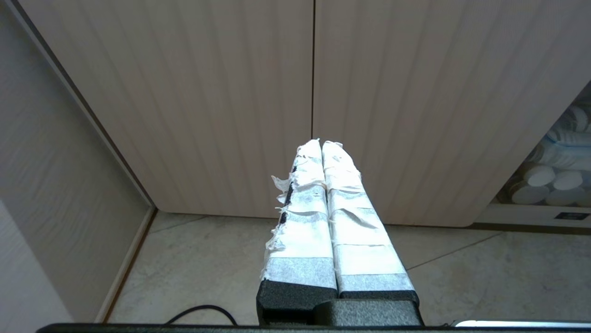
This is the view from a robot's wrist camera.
Input: Compare the spot at pixel [382, 83] with the spot at pixel [455, 187]: which one is closer to the camera?
Output: The spot at pixel [382, 83]
Input: At what distance from the camera does the spot at pixel [550, 241] appear, in centimetres?
Output: 82.1 centimeters
Input: Check: the spot at pixel [109, 288] nearer than 30 centimeters to camera? Reply YES or NO.
Output: NO
